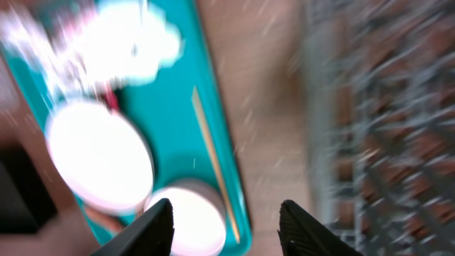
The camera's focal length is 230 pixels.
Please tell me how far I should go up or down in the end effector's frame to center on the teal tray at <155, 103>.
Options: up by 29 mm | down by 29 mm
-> down by 29 mm
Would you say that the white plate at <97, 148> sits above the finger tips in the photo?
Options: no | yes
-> yes
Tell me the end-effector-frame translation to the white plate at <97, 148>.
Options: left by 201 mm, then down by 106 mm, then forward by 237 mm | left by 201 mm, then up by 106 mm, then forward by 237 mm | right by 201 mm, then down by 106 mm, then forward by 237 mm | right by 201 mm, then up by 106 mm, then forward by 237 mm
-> left by 201 mm, then down by 106 mm, then forward by 237 mm
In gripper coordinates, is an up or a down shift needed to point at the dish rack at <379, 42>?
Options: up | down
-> up
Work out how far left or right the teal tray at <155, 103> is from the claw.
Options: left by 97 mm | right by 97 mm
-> left by 97 mm
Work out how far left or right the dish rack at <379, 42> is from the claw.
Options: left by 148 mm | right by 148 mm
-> right by 148 mm
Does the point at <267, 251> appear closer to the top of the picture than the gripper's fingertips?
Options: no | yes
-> no
